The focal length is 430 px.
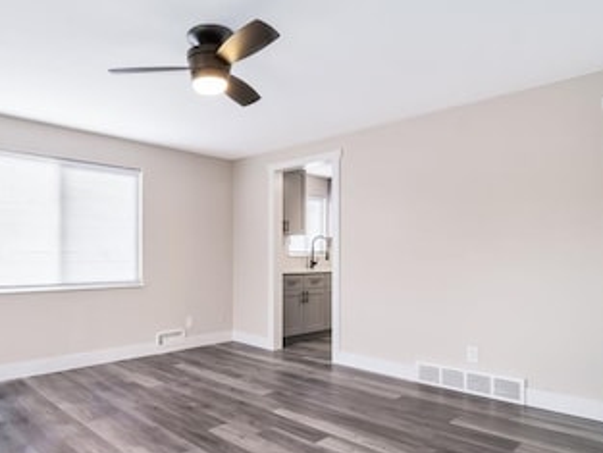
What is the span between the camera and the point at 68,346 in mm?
4008

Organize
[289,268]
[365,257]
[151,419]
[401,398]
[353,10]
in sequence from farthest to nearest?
1. [289,268]
2. [365,257]
3. [401,398]
4. [151,419]
5. [353,10]

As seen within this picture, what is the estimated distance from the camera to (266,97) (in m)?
3.58

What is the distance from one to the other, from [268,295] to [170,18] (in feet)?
12.2

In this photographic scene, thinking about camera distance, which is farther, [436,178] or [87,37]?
[436,178]

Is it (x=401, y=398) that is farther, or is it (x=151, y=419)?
(x=401, y=398)

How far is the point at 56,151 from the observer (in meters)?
4.02

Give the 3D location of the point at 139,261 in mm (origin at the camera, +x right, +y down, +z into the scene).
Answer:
(-1947, 413, 4755)

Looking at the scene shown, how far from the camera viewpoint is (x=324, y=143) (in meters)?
5.00

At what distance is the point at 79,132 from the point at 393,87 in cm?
310

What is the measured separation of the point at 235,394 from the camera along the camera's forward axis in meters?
3.54

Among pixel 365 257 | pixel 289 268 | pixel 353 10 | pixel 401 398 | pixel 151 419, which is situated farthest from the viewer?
pixel 289 268

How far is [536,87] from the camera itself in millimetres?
3766

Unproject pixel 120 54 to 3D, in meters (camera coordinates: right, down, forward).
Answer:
(-1.20, -1.11, 2.65)

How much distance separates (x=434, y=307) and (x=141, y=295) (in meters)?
3.10

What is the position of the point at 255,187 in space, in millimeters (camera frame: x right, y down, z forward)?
(-694, -494, 5649)

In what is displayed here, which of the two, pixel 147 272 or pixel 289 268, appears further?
pixel 289 268

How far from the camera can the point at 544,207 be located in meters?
3.69

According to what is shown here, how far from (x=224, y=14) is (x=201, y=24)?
0.15m

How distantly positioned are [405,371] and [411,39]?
293cm

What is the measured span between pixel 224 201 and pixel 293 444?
3727 mm

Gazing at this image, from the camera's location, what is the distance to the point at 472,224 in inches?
157

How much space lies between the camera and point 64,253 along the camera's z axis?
4.10 m
